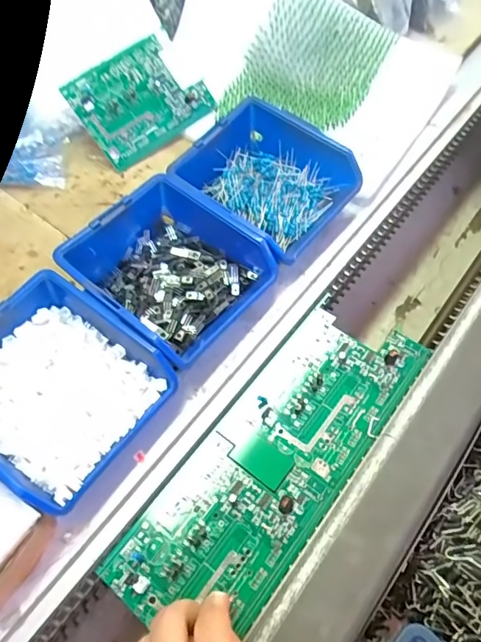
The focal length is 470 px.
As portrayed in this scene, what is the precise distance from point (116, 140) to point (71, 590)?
1.295 ft

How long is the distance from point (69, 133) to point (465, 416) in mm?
455

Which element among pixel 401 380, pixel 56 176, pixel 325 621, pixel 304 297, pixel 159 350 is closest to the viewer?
pixel 325 621

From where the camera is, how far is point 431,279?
0.513 metres

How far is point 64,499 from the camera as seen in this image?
28.5 cm

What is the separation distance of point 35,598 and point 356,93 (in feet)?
1.724

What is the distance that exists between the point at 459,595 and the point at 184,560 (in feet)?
0.572

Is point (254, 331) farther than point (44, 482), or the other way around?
point (254, 331)

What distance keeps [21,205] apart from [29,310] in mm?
160

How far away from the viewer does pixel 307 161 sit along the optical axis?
42.5 cm

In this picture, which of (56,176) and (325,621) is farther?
(56,176)

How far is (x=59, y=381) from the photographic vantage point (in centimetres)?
32.6

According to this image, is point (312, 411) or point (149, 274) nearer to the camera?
point (312, 411)

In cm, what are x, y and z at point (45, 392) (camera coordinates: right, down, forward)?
(-13.3, 4.9, 32.0)

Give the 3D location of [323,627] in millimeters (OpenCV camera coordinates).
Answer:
(47, 173, 266)

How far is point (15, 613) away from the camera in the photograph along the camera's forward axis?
11.04 inches

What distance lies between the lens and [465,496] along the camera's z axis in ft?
1.062

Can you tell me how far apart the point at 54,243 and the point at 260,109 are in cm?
22.4

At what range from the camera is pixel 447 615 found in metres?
0.291

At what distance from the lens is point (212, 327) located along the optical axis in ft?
1.202

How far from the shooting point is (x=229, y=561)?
29.8 cm

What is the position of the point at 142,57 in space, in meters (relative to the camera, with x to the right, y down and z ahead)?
(-0.100, -0.269, 0.480)

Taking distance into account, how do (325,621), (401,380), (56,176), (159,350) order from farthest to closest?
(56,176)
(401,380)
(159,350)
(325,621)
